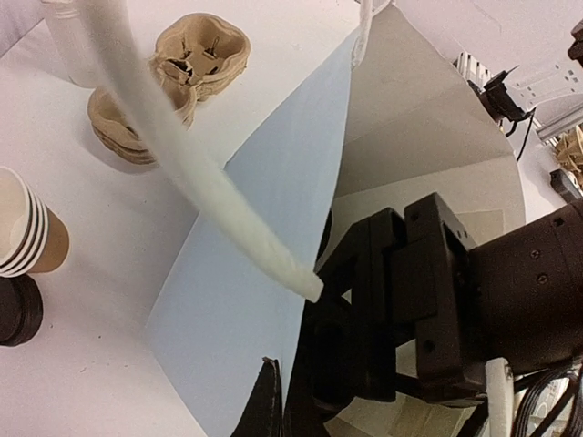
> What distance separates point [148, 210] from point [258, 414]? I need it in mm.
313
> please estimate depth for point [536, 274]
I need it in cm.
7.4
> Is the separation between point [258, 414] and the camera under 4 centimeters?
no
